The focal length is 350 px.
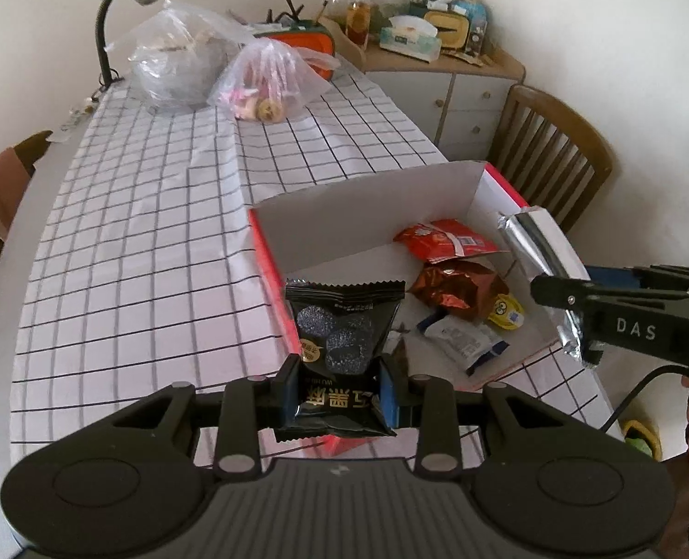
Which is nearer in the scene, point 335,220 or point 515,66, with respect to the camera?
point 335,220

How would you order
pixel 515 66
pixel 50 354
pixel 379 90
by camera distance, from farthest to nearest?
pixel 515 66 > pixel 379 90 > pixel 50 354

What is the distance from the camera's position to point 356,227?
0.368 meters

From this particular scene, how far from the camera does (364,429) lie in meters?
0.127

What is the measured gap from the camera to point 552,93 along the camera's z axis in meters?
0.814

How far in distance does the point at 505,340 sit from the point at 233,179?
41.0 centimetres

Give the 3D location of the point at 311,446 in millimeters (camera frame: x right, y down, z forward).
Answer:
(-28, 144, 274)

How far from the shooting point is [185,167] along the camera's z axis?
48.3 centimetres

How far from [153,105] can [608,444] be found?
2.664ft

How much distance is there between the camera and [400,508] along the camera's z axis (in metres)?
0.048

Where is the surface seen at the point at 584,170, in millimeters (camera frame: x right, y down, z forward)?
(665, -300, 751)

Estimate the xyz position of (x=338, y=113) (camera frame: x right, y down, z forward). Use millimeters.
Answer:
(-12, -319, 609)

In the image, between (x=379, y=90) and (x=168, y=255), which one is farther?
(x=379, y=90)

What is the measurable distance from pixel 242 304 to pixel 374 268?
0.151m

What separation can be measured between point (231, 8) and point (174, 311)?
904mm

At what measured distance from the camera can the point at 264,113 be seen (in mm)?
557

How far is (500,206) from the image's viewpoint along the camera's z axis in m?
0.366

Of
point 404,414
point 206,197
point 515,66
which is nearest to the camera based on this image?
point 404,414

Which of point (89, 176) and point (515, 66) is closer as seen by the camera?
point (89, 176)

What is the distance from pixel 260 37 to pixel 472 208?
49.9 cm

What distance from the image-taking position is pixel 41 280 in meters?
0.338

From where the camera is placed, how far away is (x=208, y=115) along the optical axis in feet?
1.918

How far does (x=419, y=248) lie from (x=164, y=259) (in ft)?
0.981
